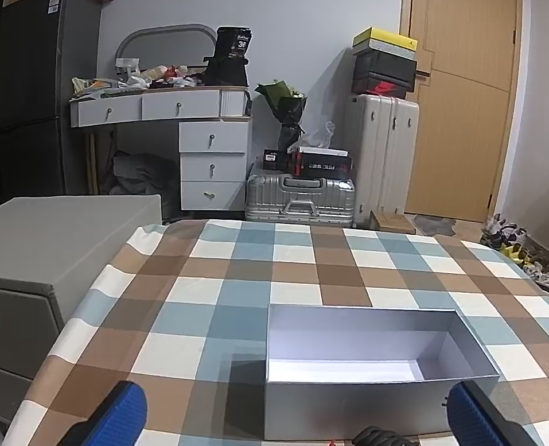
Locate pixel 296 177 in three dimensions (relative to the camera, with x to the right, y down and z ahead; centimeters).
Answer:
(9.5, -20.0, 152.3)

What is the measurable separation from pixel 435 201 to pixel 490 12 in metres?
1.479

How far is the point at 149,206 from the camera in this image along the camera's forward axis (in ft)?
2.019

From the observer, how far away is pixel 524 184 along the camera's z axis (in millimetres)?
1985

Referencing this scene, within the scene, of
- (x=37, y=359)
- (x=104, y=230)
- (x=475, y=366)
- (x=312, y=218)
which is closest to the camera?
(x=475, y=366)

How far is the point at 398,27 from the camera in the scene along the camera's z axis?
1.878 m

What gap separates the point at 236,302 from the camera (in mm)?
414

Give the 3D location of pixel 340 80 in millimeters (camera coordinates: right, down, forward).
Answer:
(383, -886, 2014)

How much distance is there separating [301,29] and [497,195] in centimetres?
175.2

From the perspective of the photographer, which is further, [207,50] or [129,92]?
[207,50]

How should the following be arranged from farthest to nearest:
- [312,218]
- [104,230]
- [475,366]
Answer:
1. [312,218]
2. [104,230]
3. [475,366]

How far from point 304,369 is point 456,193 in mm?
2334

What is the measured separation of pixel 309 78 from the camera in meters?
2.015

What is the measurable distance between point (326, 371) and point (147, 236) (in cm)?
38.7

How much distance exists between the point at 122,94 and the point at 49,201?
1.167m

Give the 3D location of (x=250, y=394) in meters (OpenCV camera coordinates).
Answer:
(-0.022, 0.145, 0.275)

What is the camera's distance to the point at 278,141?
6.691 feet

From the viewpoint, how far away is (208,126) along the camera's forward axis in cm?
166.3

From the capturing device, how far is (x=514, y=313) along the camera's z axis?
41.2 centimetres

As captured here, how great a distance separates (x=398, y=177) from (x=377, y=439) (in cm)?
165.3

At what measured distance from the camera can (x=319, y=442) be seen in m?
0.228

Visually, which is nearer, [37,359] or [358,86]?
[37,359]

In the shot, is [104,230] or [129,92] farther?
[129,92]
